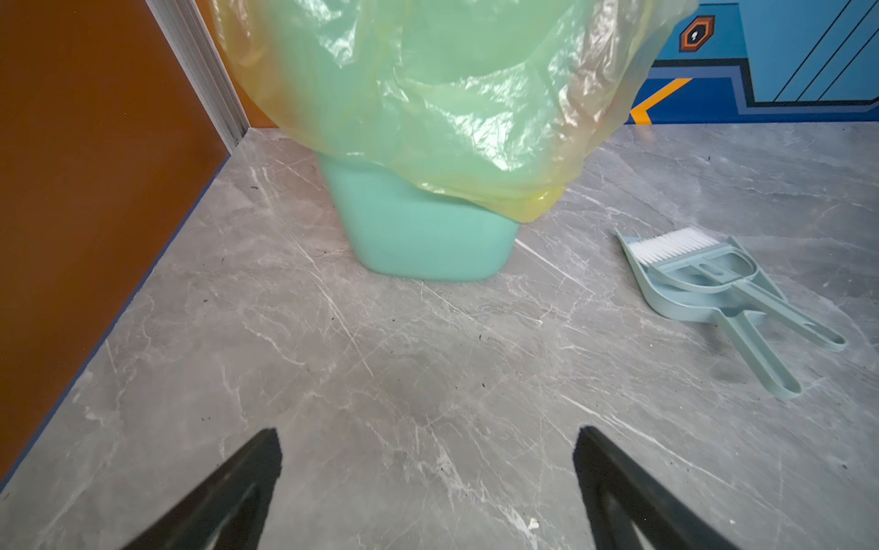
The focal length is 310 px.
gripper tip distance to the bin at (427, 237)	19.6 centimeters.
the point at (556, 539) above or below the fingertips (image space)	Below.
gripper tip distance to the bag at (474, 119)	14.3 centimeters.
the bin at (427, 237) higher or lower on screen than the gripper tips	Higher.
